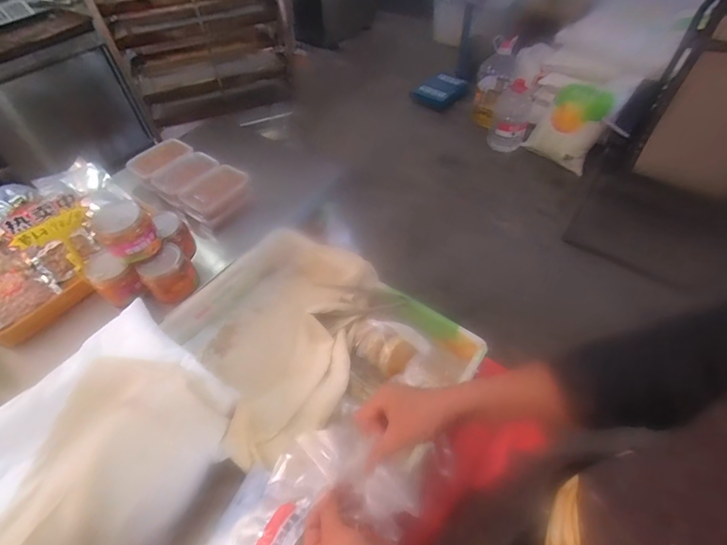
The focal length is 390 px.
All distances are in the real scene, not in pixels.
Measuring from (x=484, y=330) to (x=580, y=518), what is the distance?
2143 mm

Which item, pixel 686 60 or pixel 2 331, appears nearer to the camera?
pixel 2 331

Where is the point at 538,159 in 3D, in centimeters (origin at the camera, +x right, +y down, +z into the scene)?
(118.4, -76.0, 259.8)

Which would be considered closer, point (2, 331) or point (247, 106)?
point (2, 331)

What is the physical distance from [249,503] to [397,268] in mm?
1579

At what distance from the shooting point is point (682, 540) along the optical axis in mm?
170

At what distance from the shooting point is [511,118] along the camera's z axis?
2.537 m

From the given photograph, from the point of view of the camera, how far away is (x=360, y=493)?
1.478 ft

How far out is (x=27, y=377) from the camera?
0.907m

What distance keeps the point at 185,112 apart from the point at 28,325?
1.123 metres

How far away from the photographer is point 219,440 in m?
0.637

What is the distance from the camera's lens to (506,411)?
45.6 cm

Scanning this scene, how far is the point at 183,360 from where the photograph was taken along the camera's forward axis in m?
0.708

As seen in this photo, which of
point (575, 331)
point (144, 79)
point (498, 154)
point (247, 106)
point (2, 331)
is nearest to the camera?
point (2, 331)

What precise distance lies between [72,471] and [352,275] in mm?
586

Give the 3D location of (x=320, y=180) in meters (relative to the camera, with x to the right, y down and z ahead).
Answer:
(-0.233, -0.493, 2.075)

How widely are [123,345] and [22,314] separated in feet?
1.242

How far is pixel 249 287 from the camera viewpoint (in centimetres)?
100.8

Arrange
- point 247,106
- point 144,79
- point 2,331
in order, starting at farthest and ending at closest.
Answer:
point 247,106 > point 144,79 > point 2,331

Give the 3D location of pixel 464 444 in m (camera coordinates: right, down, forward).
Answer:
(0.175, 0.297, 0.665)

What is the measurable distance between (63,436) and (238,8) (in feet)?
4.806

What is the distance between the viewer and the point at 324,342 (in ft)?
2.842

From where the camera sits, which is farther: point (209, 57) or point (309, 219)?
point (309, 219)
